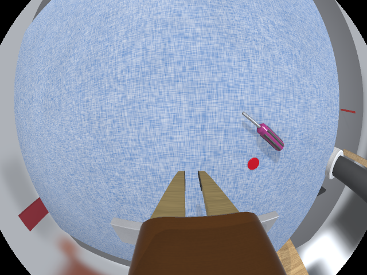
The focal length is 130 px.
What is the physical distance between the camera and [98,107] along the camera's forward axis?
17.4 cm

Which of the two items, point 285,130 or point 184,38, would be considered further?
point 285,130

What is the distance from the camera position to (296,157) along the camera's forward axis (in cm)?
17.9

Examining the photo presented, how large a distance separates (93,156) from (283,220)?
19.49 inches

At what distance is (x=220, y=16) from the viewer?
0.128 meters

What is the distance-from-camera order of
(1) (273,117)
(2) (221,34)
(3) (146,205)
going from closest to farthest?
(2) (221,34)
(1) (273,117)
(3) (146,205)

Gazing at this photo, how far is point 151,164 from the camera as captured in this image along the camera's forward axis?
19.4 centimetres

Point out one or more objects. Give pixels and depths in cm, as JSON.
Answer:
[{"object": "screwdriver", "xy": [267, 134], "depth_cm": 15.4}, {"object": "coin", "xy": [253, 163], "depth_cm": 18.3}]

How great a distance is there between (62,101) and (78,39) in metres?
0.132

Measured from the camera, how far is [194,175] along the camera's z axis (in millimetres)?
195

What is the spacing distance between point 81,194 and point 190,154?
0.306m

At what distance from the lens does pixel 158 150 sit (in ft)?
0.613

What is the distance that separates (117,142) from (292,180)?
35.2 cm

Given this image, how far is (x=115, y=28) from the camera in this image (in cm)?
13.7

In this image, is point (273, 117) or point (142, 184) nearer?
point (273, 117)

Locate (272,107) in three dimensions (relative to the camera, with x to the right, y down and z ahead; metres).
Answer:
(0.136, -0.045, 0.160)

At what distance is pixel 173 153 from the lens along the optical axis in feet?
0.613

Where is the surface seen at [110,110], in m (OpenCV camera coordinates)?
(-0.113, -0.042, 0.175)
